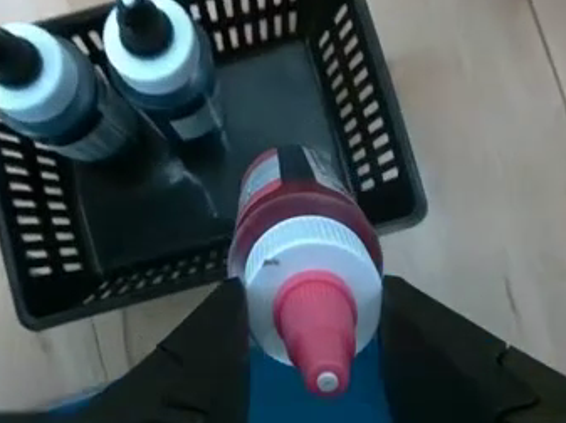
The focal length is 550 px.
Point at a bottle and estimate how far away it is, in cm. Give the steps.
Position in the image: (56, 103)
Endpoints: (23, 132), (70, 45)
Span in the image = sqrt((70 - 23)**2 + (132 - 45)**2) = 99 px
True span ~ 3.2 cm
Depth = focal length * true span / span in the image = 550 * 3.2 / 99 = 17.8 cm
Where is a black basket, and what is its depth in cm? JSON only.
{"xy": [113, 245], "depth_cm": 24.9}
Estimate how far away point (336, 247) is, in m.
0.10
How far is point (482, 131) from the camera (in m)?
0.26
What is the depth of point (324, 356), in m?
0.08
